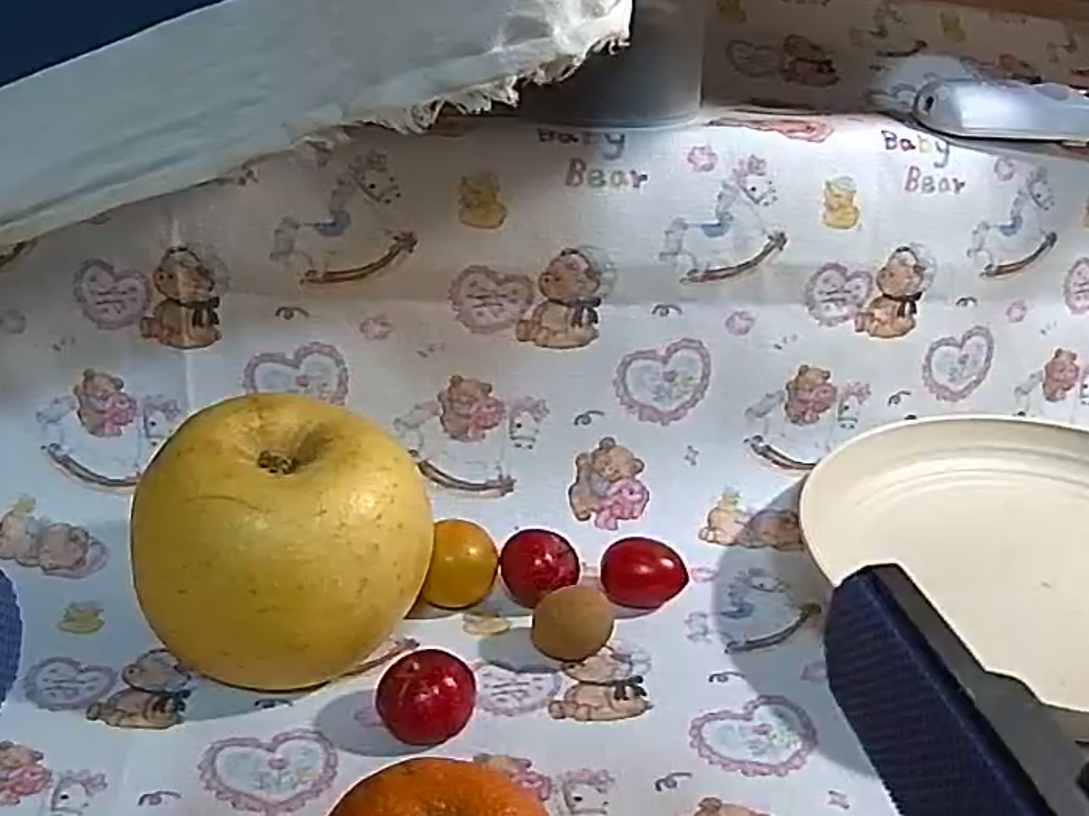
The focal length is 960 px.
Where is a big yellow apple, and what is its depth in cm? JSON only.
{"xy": [281, 539], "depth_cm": 23.4}
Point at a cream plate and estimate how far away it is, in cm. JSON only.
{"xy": [1046, 574], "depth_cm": 27.2}
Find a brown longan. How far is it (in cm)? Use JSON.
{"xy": [573, 621], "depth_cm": 26.7}
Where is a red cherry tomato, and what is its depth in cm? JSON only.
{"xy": [425, 695], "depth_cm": 23.4}
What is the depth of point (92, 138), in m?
0.25
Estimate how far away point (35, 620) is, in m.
0.29
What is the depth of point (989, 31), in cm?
43.5
